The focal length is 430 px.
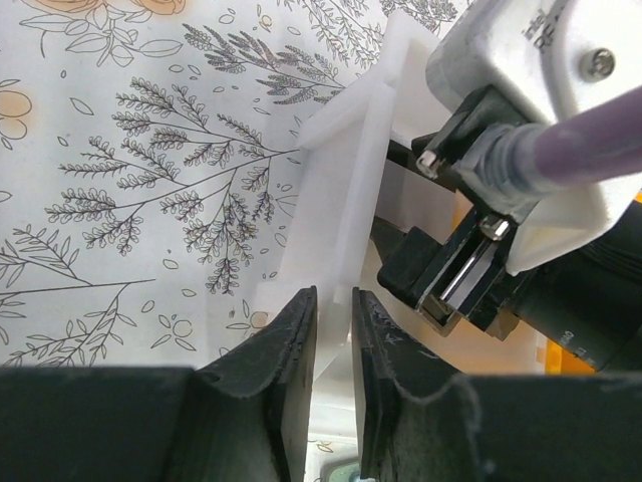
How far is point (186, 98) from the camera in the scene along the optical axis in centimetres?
21.2

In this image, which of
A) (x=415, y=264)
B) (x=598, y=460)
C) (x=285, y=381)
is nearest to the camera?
(x=598, y=460)

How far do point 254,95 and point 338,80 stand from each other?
0.057m

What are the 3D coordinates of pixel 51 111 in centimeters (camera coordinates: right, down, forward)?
(-11.1, -5.3, 18.3)

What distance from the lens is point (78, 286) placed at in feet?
0.587

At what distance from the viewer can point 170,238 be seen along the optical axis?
19.9cm

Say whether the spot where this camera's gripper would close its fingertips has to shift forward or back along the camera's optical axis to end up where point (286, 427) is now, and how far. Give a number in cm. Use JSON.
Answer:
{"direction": "back", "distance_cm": 7.7}

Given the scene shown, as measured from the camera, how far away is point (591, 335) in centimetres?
13.9

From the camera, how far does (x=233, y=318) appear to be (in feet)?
0.682

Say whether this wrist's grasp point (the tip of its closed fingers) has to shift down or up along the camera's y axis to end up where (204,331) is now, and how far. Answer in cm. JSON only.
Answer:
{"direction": "down", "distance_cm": 2.1}

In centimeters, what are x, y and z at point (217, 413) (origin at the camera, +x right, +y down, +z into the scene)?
(-1.0, 1.7, 4.3)

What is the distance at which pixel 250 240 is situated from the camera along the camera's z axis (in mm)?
217

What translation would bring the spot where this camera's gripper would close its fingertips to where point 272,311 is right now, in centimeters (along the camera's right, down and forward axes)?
(-2.9, 1.4, 6.3)

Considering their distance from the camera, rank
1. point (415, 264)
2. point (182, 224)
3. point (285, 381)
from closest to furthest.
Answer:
point (285, 381)
point (415, 264)
point (182, 224)

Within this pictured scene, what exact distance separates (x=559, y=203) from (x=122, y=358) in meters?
0.173

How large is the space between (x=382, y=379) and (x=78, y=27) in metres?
0.204

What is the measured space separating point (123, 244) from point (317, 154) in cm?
10.5

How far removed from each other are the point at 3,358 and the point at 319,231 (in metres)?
0.131

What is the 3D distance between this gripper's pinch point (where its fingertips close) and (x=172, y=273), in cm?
8.7

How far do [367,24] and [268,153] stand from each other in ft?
0.391

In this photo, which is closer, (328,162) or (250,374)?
(250,374)

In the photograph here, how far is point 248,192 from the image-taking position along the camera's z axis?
0.724ft

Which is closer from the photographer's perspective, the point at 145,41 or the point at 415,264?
the point at 415,264

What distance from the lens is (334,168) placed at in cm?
20.7

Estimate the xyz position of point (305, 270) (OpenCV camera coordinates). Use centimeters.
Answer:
(-0.7, 1.3, 19.5)

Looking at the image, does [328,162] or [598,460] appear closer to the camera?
[598,460]

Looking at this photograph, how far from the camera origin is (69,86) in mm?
188
